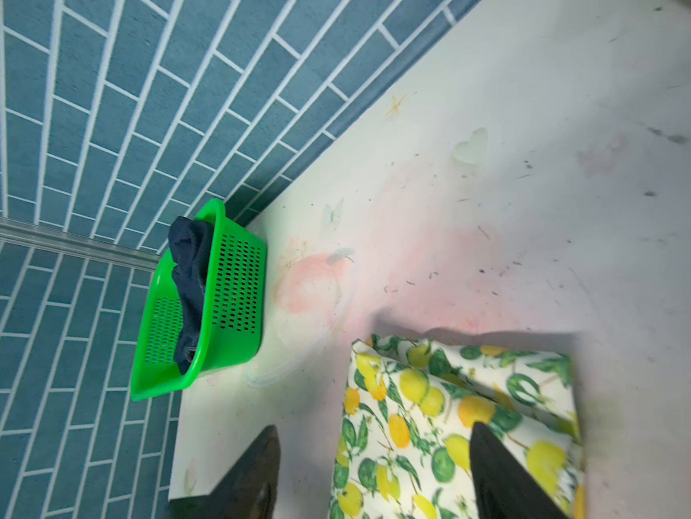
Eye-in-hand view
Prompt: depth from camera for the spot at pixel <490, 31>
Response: 28.5 centimeters

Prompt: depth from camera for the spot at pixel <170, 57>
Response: 36.2 centimeters

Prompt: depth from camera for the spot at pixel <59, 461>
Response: 56.2 centimeters

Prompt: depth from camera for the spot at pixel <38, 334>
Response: 60.8 centimeters

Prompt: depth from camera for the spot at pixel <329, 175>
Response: 43.3 centimeters

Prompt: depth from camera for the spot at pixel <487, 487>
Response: 7.5 centimeters

